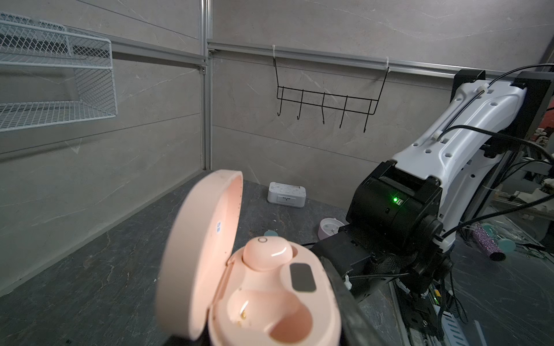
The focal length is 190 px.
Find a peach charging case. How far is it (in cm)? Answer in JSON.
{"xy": [274, 304], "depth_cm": 6.4}
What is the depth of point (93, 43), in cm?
35.3
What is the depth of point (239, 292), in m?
0.067
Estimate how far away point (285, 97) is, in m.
0.740
